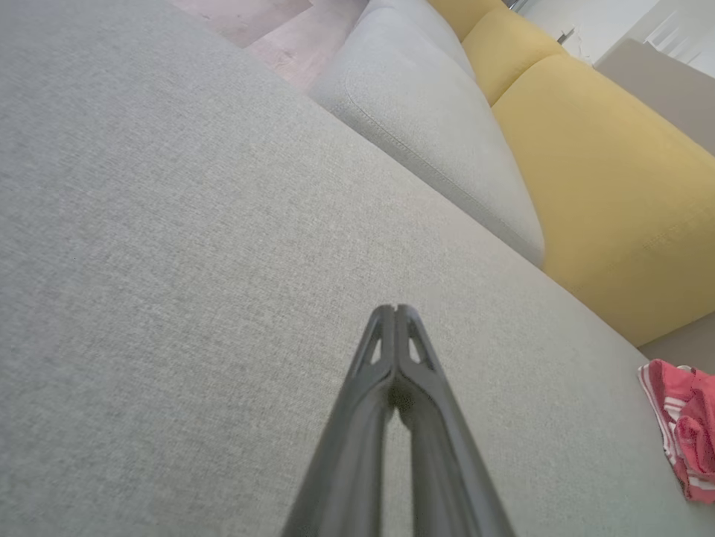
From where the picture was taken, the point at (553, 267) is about 787 mm away.
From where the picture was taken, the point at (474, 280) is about 348 mm away.
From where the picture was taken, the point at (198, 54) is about 332 mm away.
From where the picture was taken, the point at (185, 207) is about 215 mm away.
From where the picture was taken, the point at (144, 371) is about 157 mm away.
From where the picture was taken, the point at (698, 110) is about 1003 mm away.
